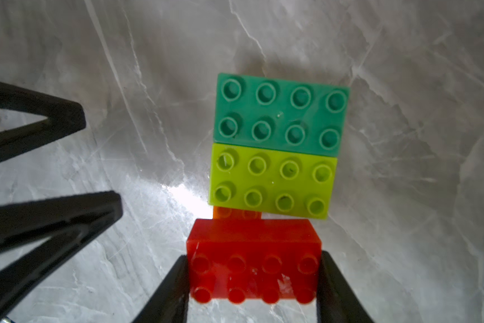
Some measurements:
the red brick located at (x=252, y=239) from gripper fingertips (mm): 19
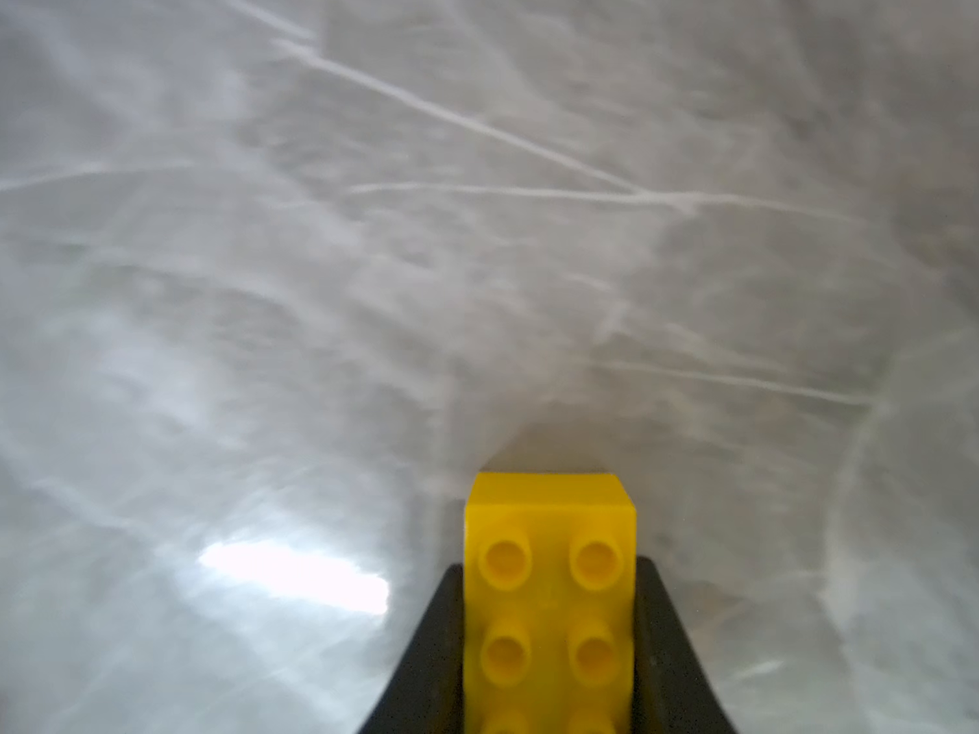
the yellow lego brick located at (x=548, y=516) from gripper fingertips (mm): 26
